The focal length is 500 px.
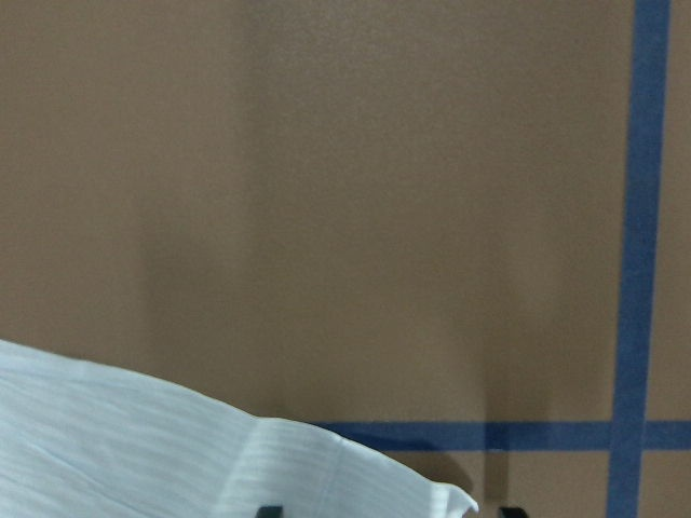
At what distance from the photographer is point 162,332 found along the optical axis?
160 mm

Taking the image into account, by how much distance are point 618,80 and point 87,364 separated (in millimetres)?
184

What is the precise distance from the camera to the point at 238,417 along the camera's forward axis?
0.528ft

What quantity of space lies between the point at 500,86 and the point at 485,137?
1.5 centimetres

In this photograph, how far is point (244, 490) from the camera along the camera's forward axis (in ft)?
0.533

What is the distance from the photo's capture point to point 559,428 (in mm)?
158

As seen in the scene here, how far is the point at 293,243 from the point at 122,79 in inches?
2.79

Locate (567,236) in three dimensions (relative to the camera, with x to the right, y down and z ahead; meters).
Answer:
(0.066, -0.006, 0.150)

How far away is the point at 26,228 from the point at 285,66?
96 mm

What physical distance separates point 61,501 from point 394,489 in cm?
11.2

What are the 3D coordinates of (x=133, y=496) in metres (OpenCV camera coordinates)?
(-0.071, 0.079, 0.165)

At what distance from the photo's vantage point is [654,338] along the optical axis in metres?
0.153

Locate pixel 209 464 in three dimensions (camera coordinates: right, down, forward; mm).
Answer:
(-45, 68, 163)

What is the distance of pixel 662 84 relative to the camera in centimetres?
14.4

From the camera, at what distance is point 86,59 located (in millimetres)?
150

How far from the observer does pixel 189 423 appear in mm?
162

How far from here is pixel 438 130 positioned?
0.148 meters

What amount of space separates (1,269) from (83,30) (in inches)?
3.11
